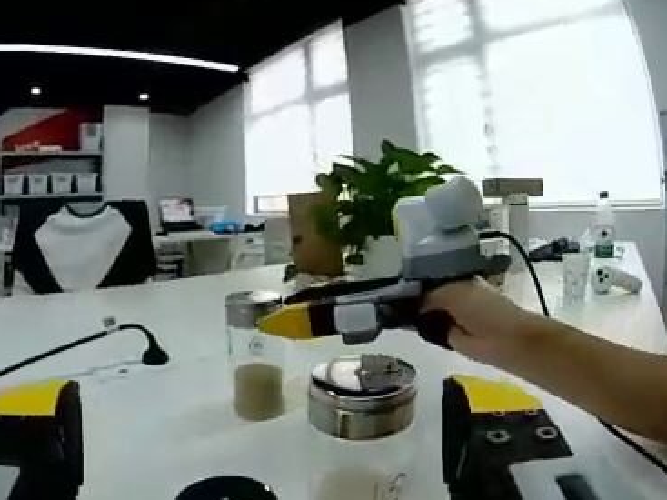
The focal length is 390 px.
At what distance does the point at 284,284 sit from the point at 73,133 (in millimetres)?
4806

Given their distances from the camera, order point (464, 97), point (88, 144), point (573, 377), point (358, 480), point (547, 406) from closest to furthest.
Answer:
point (358, 480), point (573, 377), point (547, 406), point (464, 97), point (88, 144)

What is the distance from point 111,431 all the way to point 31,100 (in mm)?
5515

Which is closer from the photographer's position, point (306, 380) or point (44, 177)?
point (306, 380)

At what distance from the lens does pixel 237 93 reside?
4329 mm

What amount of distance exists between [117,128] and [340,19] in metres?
3.356

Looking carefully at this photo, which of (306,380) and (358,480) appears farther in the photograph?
(306,380)

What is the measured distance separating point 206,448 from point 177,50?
4527 millimetres

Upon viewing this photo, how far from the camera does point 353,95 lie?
303.9cm

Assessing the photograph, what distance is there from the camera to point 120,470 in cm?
23.6

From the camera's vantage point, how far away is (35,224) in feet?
3.007

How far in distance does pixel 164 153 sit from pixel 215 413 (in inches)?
210.21

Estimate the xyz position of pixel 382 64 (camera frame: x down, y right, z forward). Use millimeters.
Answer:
(-1449, 436, 2780)

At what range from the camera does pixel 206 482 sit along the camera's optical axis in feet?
0.448

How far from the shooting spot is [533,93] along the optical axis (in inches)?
80.51

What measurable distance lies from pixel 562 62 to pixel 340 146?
2.017 m

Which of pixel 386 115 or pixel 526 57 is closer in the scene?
pixel 526 57

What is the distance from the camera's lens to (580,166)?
1915 mm

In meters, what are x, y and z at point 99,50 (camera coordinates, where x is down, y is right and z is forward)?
(-1.845, -2.109, 2.684)

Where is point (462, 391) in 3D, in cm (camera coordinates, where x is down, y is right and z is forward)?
(4.2, 3.9, 10.4)

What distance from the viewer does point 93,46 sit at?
8.655 ft

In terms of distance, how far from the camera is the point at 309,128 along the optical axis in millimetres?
3539

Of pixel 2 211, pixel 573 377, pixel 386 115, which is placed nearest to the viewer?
pixel 573 377
